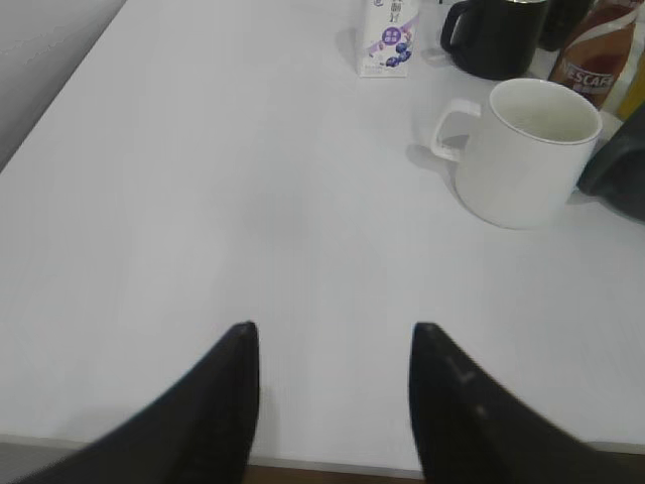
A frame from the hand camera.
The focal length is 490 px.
Checking: how far is the point at column 577, row 96 from my camera right now?
=> Around 38.0 centimetres.
Checking: how far is the point at column 468, row 368 from my camera right now?
=> Around 9.4 centimetres.
Checking: how far is the point at column 338, row 336 from my camera right now?
=> Around 32.1 centimetres.
Checking: how far is the point at column 427, row 319 from my camera right now?
=> Around 33.5 centimetres.
